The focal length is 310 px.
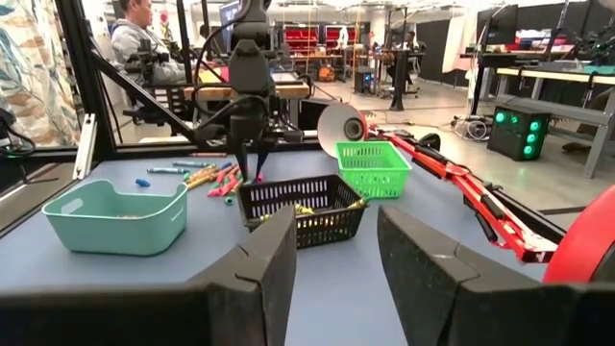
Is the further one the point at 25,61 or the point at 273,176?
the point at 25,61

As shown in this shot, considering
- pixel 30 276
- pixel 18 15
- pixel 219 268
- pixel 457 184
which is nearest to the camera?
pixel 219 268

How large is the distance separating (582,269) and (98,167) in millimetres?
794

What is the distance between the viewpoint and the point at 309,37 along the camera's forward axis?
13.791 feet

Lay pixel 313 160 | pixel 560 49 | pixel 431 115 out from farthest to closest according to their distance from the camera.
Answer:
pixel 431 115 > pixel 560 49 > pixel 313 160

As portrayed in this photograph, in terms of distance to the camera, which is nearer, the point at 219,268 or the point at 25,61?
the point at 219,268

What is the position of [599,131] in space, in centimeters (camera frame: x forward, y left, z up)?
(277.3, -262.9, 38.7)

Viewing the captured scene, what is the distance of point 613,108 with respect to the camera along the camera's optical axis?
260.9cm

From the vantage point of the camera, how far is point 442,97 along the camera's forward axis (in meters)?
4.94

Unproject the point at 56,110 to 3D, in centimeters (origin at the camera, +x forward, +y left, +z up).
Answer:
(296.7, 240.0, 61.8)

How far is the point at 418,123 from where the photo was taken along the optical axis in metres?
4.43

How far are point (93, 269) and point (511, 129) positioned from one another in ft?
12.59

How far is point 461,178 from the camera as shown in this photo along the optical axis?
1.532ft

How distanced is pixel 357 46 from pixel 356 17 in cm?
39.8

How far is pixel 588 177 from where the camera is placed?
2804 millimetres

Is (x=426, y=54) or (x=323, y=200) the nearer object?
(x=323, y=200)

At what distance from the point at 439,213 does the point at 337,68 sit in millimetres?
4447

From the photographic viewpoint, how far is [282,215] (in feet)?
0.31

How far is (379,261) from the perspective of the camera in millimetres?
368

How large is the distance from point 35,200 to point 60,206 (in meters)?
0.19

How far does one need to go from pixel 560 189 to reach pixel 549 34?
77.33 inches

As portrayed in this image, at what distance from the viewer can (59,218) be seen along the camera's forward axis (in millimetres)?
355

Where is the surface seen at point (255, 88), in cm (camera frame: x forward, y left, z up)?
(45.6, 7.4, 12.5)
